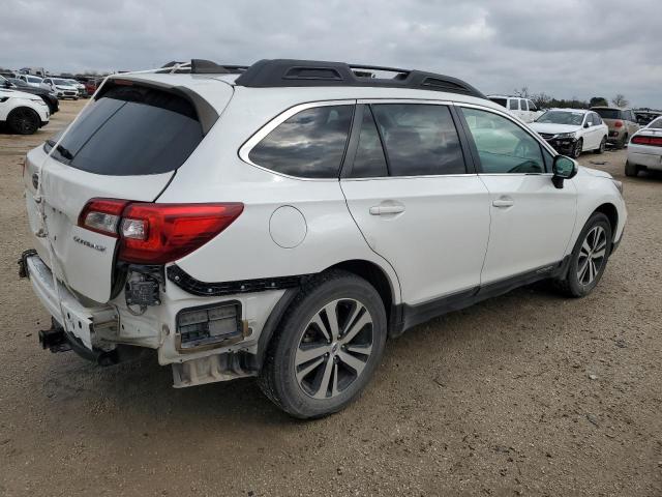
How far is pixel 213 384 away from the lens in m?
3.34

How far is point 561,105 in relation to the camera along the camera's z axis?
51094 millimetres

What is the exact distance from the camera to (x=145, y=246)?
2.23 m

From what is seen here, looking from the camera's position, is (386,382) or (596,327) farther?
(596,327)

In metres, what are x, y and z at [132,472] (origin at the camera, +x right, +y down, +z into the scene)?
(-0.94, 1.06, 2.56)

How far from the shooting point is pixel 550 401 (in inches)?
128

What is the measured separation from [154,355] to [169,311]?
415 mm

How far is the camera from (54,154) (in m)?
2.92

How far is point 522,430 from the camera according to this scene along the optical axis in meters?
2.96

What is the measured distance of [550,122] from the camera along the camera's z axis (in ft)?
55.9

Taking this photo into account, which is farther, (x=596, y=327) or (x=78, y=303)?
(x=596, y=327)

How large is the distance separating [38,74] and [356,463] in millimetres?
65970

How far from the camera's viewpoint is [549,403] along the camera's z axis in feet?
10.6

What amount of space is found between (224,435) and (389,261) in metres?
1.28

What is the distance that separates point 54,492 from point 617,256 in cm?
614

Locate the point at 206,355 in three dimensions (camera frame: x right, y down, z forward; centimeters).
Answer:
(-56, 48, 244)

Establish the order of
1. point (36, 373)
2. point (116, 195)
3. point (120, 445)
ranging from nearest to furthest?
1. point (116, 195)
2. point (120, 445)
3. point (36, 373)

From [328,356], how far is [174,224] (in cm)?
114

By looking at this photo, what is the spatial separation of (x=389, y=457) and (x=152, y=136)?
6.38 feet

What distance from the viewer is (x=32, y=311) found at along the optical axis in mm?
4195

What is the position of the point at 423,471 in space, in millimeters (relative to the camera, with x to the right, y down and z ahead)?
(451, 1085, 2629)

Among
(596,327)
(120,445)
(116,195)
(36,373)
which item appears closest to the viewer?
(116,195)

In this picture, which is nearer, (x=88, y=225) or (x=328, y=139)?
(x=88, y=225)
